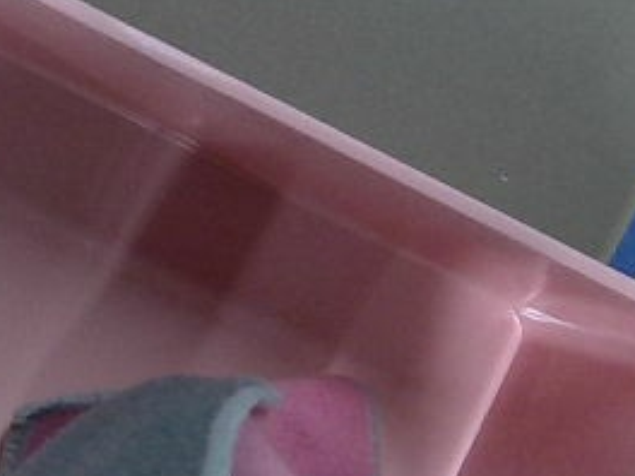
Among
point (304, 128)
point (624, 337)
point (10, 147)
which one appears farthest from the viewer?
point (10, 147)

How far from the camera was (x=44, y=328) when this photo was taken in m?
0.32

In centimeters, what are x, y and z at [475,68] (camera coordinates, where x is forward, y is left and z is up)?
(34.0, -4.7, 5.1)

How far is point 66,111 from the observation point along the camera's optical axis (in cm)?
31.8

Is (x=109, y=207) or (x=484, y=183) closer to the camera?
(x=109, y=207)

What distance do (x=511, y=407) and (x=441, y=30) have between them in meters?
0.12

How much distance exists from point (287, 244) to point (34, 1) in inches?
5.03

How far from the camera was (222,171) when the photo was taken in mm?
326

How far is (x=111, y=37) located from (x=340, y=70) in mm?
120

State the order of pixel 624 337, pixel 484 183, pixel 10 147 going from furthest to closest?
pixel 484 183 → pixel 10 147 → pixel 624 337

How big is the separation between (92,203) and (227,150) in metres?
0.05

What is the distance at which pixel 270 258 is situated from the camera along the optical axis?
1.082 ft

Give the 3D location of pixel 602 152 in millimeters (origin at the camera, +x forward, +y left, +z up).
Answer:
(348, -87, 26)

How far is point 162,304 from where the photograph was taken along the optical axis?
325 mm

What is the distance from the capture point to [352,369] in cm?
33.6

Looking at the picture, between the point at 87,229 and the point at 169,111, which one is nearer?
the point at 169,111

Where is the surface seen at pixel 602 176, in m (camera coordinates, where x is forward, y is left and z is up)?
(0.348, -0.087, 0.019)

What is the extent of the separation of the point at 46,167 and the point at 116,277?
3.8 centimetres

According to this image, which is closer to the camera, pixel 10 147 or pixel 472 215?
pixel 472 215

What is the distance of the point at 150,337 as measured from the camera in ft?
1.07

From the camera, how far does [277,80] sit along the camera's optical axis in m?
0.33

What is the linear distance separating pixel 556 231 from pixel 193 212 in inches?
4.39

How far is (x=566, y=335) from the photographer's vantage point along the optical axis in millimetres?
320
